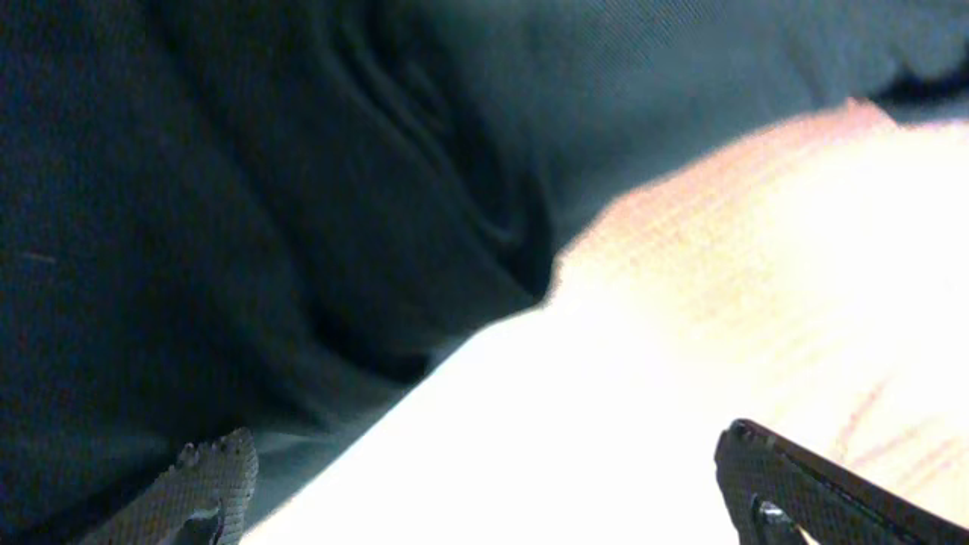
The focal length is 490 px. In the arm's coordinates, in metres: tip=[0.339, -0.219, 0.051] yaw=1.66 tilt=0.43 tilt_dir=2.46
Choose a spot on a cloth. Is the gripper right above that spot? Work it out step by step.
Cloth: at (308, 174)
Going straight down, the gripper lands at: (430, 359)
Gap right in the picture ~ -0.032 m
Gap up in the picture ~ 0.053 m
Picture right, in the arm's axes = (cos(yaw), sin(yaw)) = (cos(1.66), sin(1.66)) = (-0.089, 0.996)
Picture up, in the arm's axes = (-sin(yaw), cos(yaw)) = (-0.996, -0.089)
Move = gap right * picture right + gap up * picture up = -0.032 * (-0.089, 0.996) + 0.053 * (-0.996, -0.089) = (-0.050, -0.037) m
Target = tip + move = (0.339, -0.219) + (-0.050, -0.037) = (0.289, -0.256) m
Length of the move = sqrt((-0.050)**2 + (-0.037)**2) = 0.062 m
Lined up (within 0.02 m)? 0.062 >= 0.02, so no
